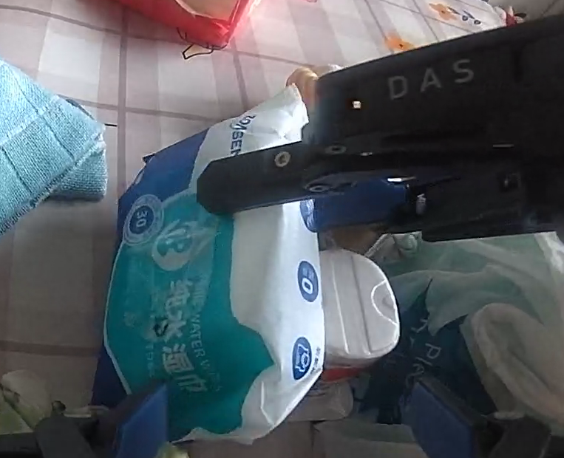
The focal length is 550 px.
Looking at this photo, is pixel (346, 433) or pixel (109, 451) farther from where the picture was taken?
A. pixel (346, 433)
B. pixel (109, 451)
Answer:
A
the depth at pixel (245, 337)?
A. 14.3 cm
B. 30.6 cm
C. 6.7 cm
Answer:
A
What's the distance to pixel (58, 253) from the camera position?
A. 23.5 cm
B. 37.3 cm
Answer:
A
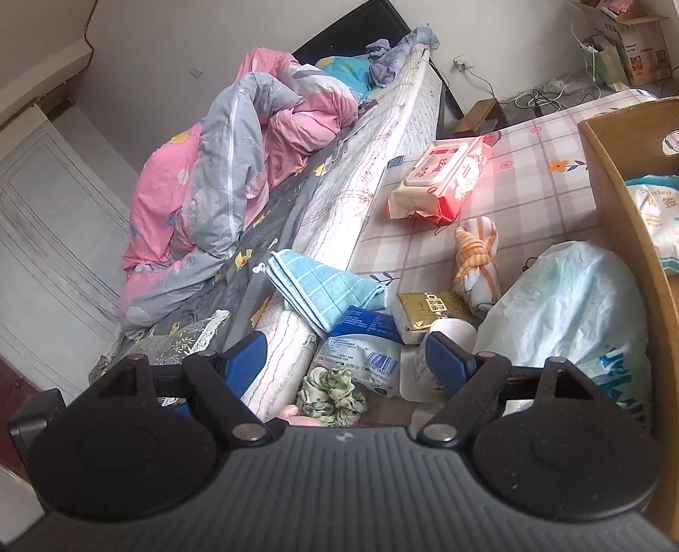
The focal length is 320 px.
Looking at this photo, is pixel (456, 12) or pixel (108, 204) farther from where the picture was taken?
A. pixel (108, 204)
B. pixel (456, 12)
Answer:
A
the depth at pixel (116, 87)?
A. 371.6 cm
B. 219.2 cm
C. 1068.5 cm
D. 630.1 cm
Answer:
B
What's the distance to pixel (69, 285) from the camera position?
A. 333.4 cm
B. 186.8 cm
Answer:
B
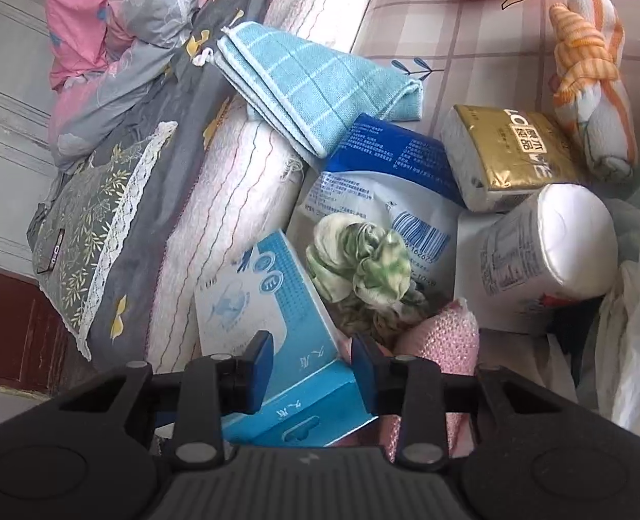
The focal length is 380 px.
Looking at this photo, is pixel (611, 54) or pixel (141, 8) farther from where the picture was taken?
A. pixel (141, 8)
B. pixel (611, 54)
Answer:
A
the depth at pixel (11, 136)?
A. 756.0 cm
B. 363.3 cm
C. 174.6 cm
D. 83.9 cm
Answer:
C
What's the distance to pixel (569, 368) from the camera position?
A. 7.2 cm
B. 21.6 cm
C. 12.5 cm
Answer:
C
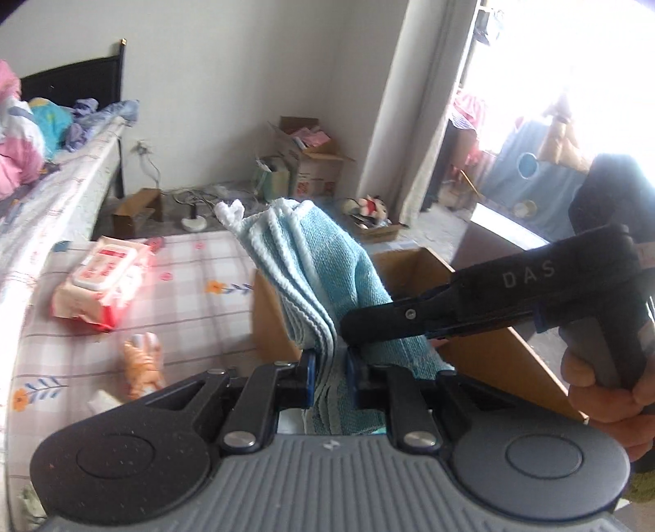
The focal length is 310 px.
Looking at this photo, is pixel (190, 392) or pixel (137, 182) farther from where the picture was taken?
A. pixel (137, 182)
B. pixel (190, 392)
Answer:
A
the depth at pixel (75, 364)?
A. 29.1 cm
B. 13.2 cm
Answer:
A
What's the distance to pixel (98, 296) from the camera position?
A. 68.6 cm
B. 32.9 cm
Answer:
B
